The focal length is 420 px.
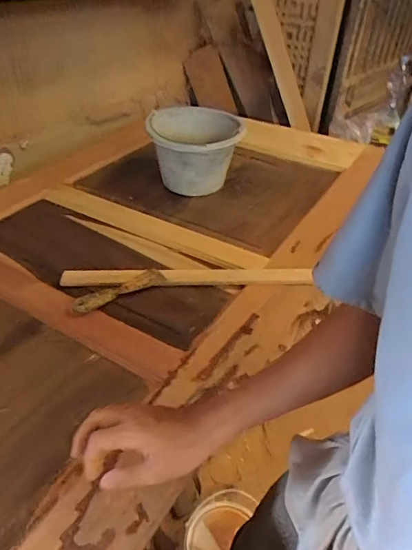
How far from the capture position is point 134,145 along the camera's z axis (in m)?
1.357

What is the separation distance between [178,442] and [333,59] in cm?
205.1

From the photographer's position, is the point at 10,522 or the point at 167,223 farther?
the point at 167,223

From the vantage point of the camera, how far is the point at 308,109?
2.042 m

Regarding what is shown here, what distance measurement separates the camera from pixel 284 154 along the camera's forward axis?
4.521ft

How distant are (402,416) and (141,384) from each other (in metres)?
0.427

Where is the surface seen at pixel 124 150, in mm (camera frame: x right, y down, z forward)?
(-256, -389, 1326)

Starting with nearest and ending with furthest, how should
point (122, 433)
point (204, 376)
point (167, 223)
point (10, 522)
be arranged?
point (122, 433) < point (10, 522) < point (204, 376) < point (167, 223)

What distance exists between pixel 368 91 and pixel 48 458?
250.2cm

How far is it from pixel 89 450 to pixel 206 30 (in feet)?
6.333

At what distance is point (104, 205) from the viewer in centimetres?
105.2

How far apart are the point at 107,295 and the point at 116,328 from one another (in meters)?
0.075

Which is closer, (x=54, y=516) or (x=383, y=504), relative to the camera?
(x=383, y=504)

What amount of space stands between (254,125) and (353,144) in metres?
0.366

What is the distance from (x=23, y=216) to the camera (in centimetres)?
104.4

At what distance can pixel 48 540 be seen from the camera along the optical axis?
47.2 cm

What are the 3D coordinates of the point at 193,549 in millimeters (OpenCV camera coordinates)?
(-26, 595, 917)

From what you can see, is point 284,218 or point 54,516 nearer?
point 54,516

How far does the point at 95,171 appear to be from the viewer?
1.210m

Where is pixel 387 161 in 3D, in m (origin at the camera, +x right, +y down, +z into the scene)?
(0.144, -0.090, 0.337)

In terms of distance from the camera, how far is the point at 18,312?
762 millimetres

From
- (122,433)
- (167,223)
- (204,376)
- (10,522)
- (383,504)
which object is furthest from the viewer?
(167,223)

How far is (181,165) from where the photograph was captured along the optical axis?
1.008 meters
